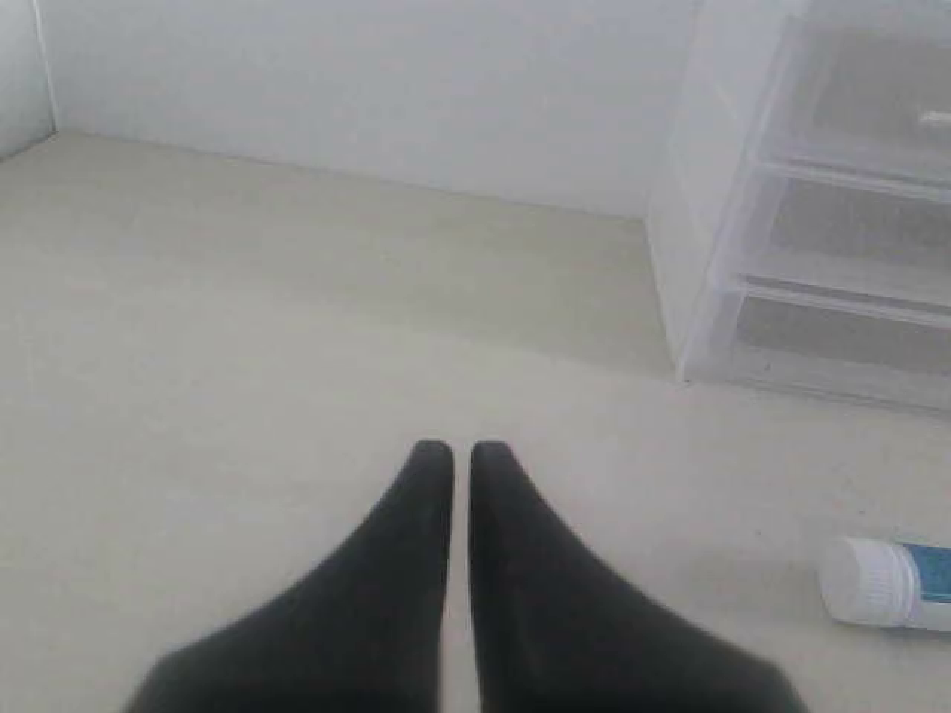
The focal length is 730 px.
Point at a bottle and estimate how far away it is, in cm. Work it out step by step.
Location: (887, 584)
Edges: (882, 626), (888, 542)
Span in pixels = √((888 - 882)² + (626 - 542)²) = 84 px
Real span ≈ 3.6 cm
Depth = focal length × real span / span in pixels = 730 × 3.6 / 84 = 31.3 cm
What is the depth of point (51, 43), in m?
0.633
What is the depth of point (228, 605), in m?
0.301
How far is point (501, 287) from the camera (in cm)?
53.9
